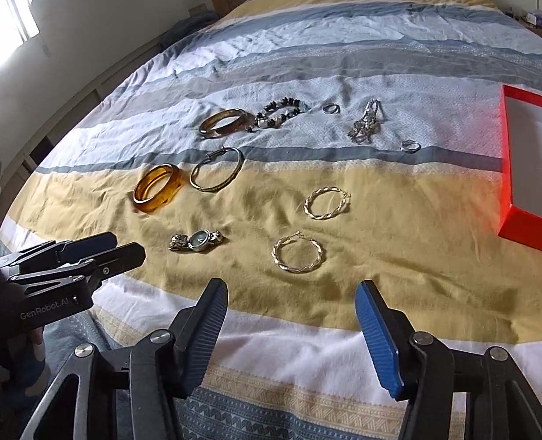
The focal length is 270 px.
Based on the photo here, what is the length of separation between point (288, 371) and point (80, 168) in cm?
61.0

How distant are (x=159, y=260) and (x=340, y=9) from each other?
3.631 feet

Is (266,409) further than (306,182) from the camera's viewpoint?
No

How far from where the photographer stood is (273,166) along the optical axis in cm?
29.6

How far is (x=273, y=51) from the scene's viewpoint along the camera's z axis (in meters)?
0.60

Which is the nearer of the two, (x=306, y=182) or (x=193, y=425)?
(x=193, y=425)

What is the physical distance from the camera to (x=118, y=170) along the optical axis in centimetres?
42.1

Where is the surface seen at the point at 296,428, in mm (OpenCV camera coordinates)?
(13, 126, 129)

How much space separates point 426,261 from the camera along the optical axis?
17.4 cm

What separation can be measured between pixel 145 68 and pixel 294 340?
1.23 m

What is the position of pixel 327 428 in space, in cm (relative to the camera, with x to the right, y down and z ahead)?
(3.0, 12.1, 12.1)

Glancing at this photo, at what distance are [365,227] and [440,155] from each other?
116 millimetres

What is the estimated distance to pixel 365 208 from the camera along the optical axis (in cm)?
22.3

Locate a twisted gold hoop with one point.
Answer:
[298,253]

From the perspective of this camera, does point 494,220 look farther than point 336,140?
No

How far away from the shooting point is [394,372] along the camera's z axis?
57 mm

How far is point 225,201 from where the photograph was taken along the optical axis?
280 millimetres

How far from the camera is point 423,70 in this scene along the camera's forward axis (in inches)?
13.29
